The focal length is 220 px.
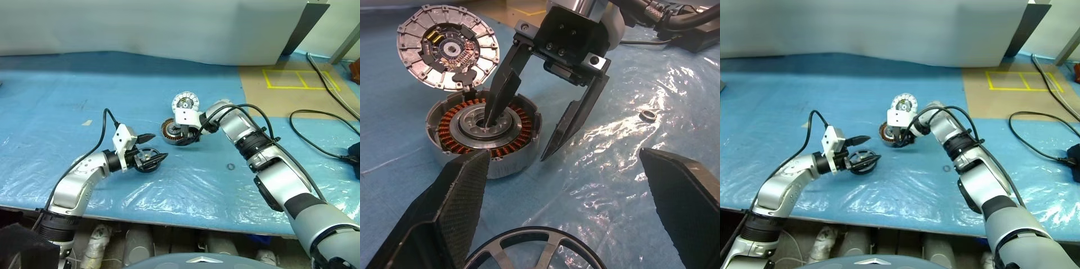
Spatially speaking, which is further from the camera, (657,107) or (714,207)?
(657,107)

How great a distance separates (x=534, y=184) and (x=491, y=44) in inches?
5.62

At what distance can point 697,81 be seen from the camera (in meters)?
0.370

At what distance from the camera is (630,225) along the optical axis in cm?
16.1

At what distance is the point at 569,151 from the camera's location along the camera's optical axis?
21.2 cm

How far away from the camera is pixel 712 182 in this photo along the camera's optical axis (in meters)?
0.066

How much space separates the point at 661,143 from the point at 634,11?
164 millimetres

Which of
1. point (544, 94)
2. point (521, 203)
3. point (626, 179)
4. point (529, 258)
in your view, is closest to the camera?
point (529, 258)

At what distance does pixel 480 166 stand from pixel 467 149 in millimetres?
85

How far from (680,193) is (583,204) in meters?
0.104

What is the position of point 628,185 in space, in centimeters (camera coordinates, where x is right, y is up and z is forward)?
(7.6, -4.2, 19.0)

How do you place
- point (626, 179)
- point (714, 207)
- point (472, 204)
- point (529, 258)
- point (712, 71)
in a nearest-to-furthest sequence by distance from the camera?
point (714, 207) → point (472, 204) → point (529, 258) → point (626, 179) → point (712, 71)

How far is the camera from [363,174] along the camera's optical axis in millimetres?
165

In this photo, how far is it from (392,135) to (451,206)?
17.0 cm

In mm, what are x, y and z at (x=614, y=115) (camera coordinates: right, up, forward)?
(90, 25, 266)

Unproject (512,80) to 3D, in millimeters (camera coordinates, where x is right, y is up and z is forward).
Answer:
(-22, 45, 175)

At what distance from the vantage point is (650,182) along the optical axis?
0.095m

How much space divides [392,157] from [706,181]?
0.205 m

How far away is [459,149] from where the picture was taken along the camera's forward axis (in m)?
0.168

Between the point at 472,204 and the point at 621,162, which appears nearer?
the point at 472,204

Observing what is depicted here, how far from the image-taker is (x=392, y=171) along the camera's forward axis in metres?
0.170

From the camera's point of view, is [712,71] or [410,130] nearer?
[410,130]

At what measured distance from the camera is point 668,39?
49.6 centimetres
